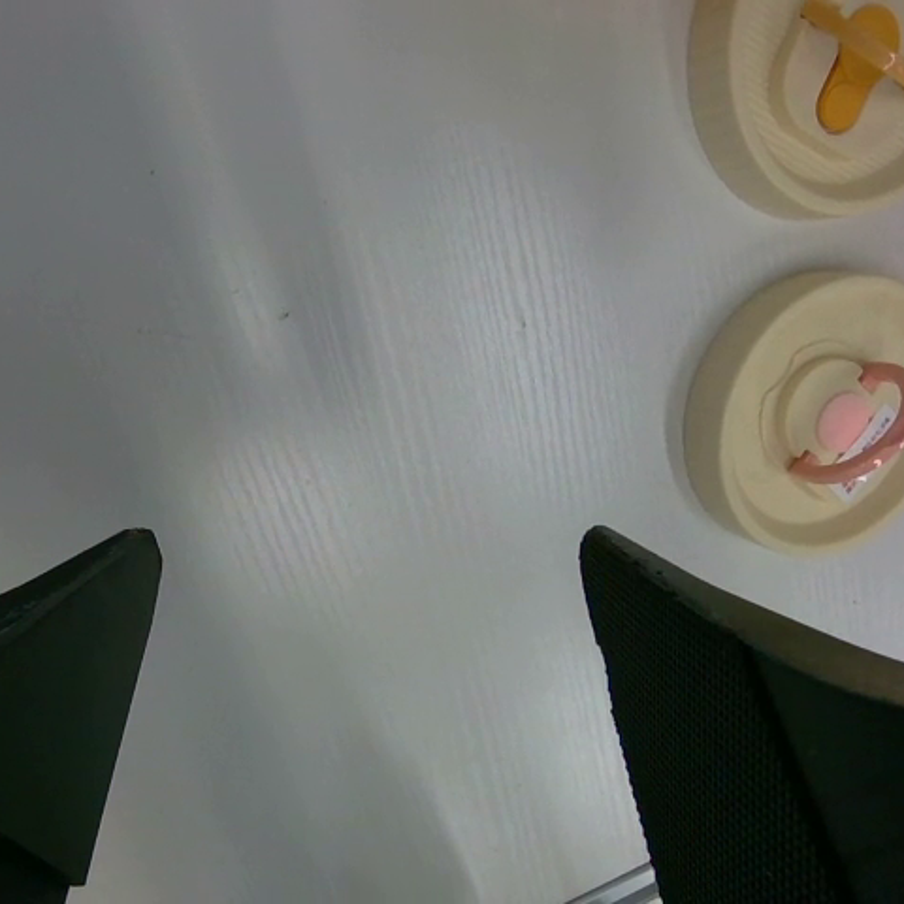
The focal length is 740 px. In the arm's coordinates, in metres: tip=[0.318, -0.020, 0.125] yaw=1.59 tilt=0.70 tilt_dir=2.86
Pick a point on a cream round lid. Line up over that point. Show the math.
Cream round lid: pixel (814, 428)
Spot straight below the gripper: (290, 446)
Error right in the image ≈ 0.206 m
Error up in the image ≈ -0.001 m
Image right, in the arm's axes = (cos(yaw), sin(yaw)) = (cos(1.59), sin(1.59)) = (-0.019, 1.000)
Image up, in the arm's axes = (-sin(yaw), cos(yaw)) = (-1.000, -0.019)
Move = error right × image right + error up × image up = 0.206 × (-0.019, 1.000) + (-0.001) × (-1.000, -0.019) = (-0.003, 0.206) m
Target = tip + move = (0.318, -0.020) + (-0.003, 0.206) = (0.315, 0.186) m
Length of the move = √((-0.003)² + 0.206²) = 0.206 m
Lined up already (within 0.02 m)? 0.206 ≥ 0.02, so no
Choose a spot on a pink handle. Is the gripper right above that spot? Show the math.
Pink handle: pixel (878, 371)
Spot straight below the gripper: (290, 446)
Error right in the image ≈ 0.229 m
Error up in the image ≈ 0.021 m
Image right, in the arm's axes = (cos(yaw), sin(yaw)) = (cos(1.59), sin(1.59)) = (-0.019, 1.000)
Image up, in the arm's axes = (-sin(yaw), cos(yaw)) = (-1.000, -0.019)
Move = error right × image right + error up × image up = 0.229 × (-0.019, 1.000) + 0.021 × (-1.000, -0.019) = (-0.025, 0.229) m
Target = tip + move = (0.318, -0.020) + (-0.025, 0.229) = (0.293, 0.209) m
Length of the move = √((-0.025)² + 0.229²) = 0.230 m
Lined up (within 0.02 m)? 0.230 ≥ 0.02, so no
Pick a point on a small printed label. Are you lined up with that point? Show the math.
Small printed label: pixel (848, 490)
Spot straight below the gripper: (290, 446)
Error right in the image ≈ 0.228 m
Error up in the image ≈ -0.028 m
Image right, in the arm's axes = (cos(yaw), sin(yaw)) = (cos(1.59), sin(1.59)) = (-0.019, 1.000)
Image up, in the arm's axes = (-sin(yaw), cos(yaw)) = (-1.000, -0.019)
Move = error right × image right + error up × image up = 0.228 × (-0.019, 1.000) + (-0.028) × (-1.000, -0.019) = (0.024, 0.229) m
Target = tip + move = (0.318, -0.020) + (0.024, 0.229) = (0.342, 0.209) m
Length of the move = √(0.024² + 0.229²) = 0.230 m
Lined up (within 0.02 m)? 0.230 ≥ 0.02, so no
